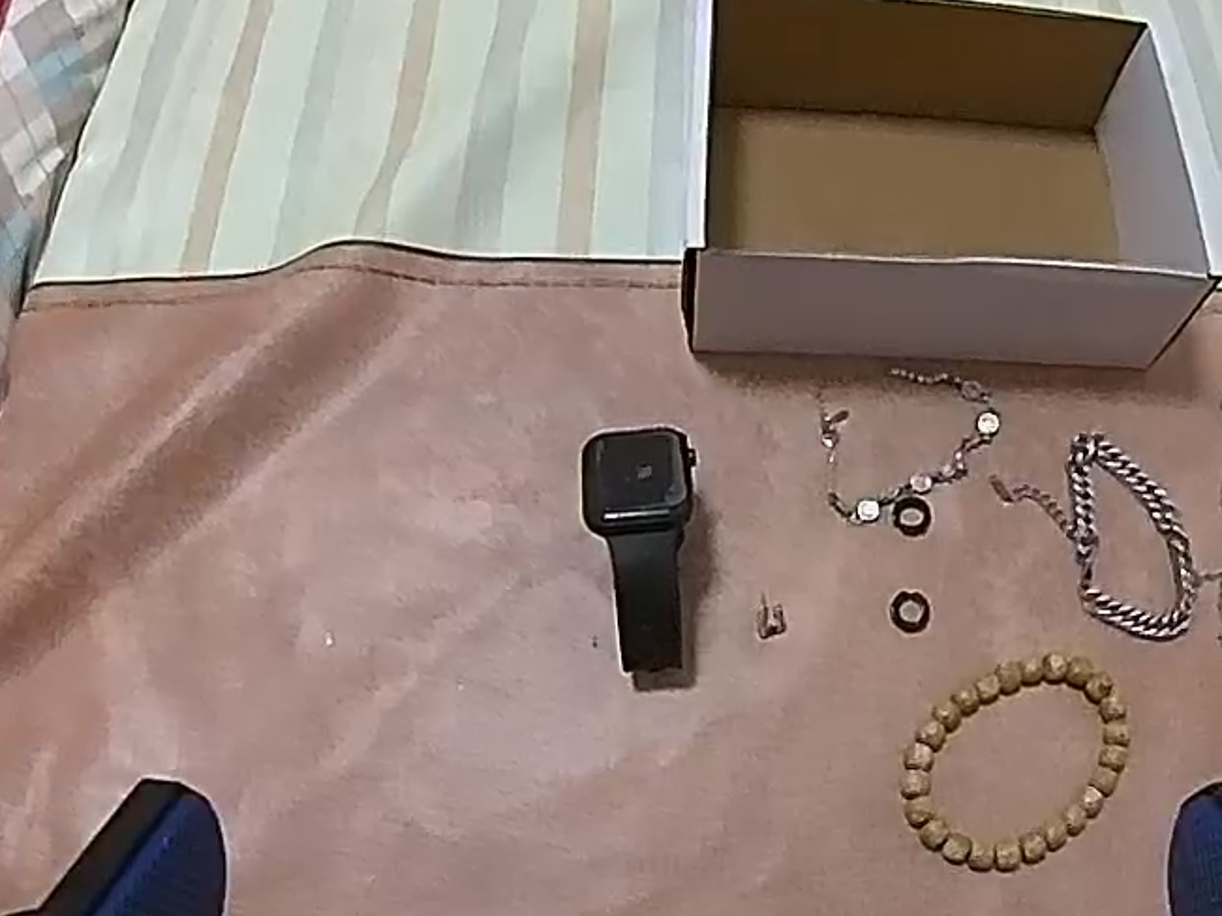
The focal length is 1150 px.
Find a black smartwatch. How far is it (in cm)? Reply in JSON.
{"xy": [635, 477], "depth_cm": 35.4}
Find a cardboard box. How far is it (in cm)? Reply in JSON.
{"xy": [958, 181], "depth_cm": 45.3}
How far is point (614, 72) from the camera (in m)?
0.471
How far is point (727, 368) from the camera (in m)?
0.421
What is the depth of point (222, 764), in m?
0.359
